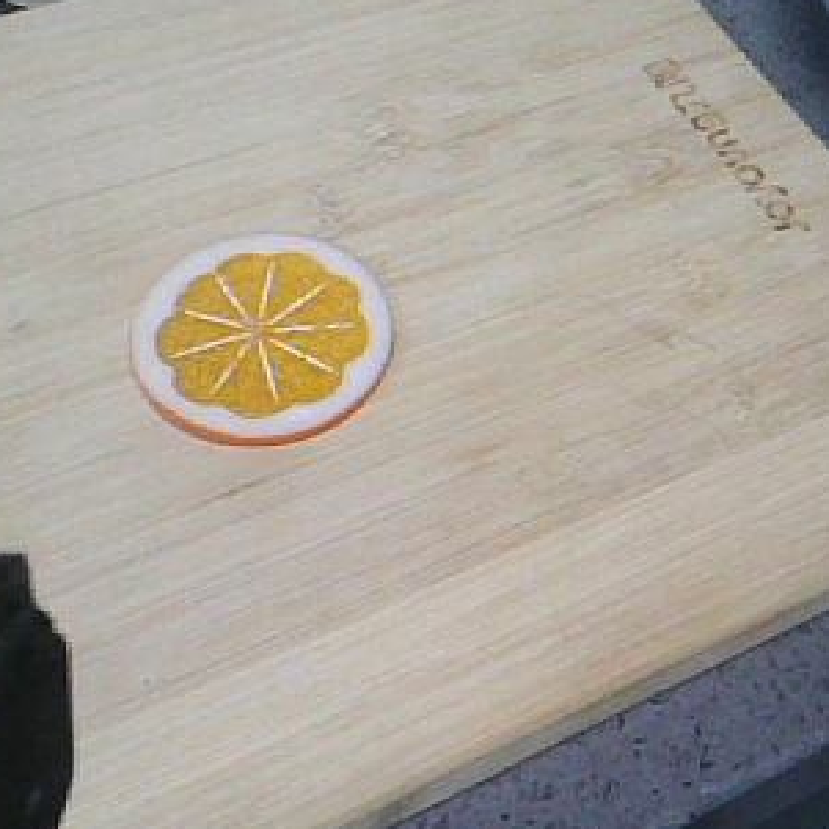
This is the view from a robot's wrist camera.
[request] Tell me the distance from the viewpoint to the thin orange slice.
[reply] 11.9 in
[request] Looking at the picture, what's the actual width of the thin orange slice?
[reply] 2.2 in
